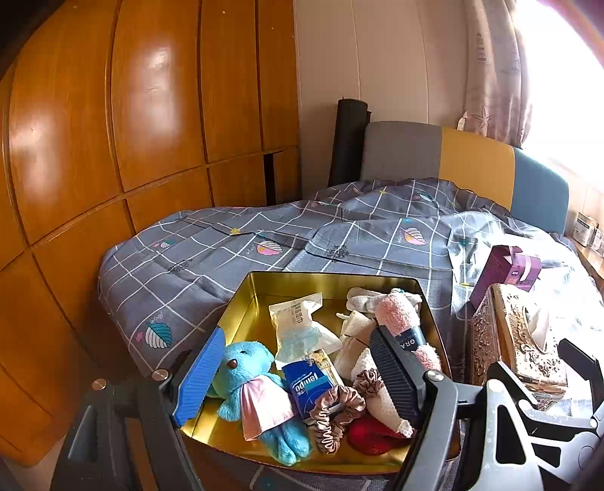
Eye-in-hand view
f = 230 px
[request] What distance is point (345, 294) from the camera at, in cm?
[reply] approx. 37.6 cm
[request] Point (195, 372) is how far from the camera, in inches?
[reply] approx. 3.1 in
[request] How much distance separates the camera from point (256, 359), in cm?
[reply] approx. 23.1 cm
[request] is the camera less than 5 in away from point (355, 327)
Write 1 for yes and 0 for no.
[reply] 0
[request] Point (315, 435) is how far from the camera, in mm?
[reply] approx. 173 mm
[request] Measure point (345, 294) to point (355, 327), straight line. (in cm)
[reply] approx. 8.6 cm
